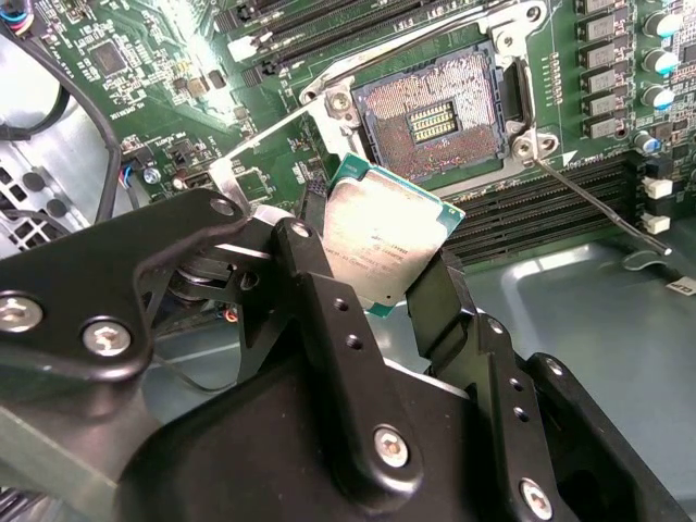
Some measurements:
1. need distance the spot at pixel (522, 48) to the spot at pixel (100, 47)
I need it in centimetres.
Around 17.2 cm
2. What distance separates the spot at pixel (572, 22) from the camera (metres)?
Around 0.167 m
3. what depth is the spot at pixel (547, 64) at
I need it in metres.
Around 0.176 m
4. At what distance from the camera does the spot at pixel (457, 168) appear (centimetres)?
Around 20.2 cm
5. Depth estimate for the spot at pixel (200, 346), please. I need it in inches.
Around 10.9 in
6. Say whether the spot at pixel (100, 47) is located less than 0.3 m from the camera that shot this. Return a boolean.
True
